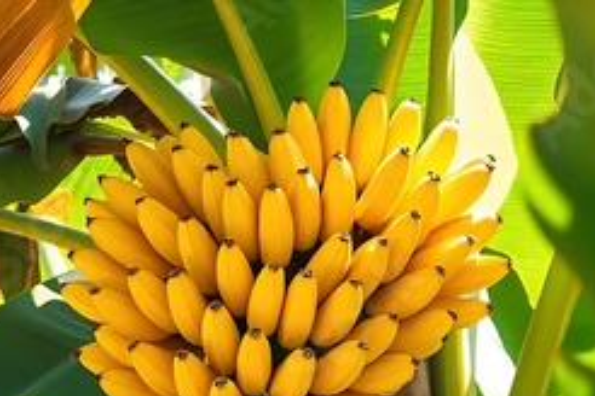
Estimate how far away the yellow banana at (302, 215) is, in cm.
130.3
